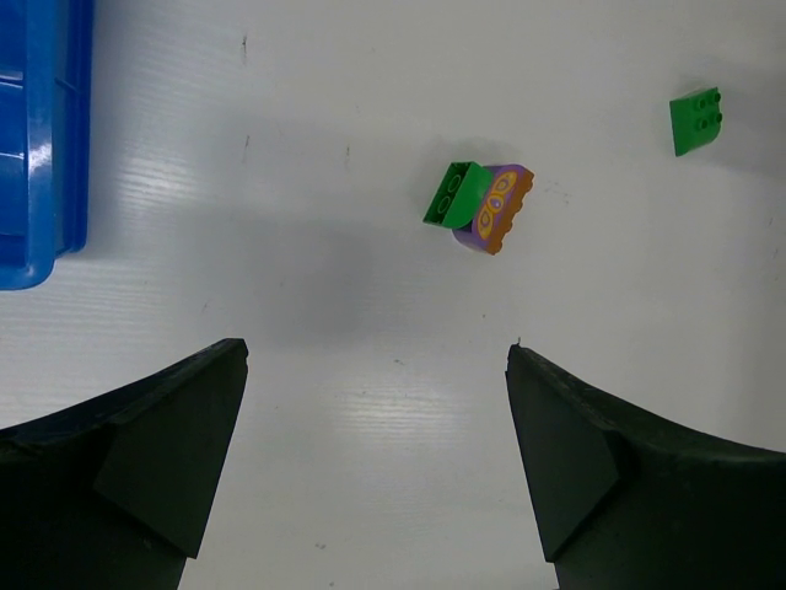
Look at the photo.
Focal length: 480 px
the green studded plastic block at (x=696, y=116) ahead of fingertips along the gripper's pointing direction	28.5 centimeters
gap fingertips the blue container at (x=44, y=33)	17.9 centimeters
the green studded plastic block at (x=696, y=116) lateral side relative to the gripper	right
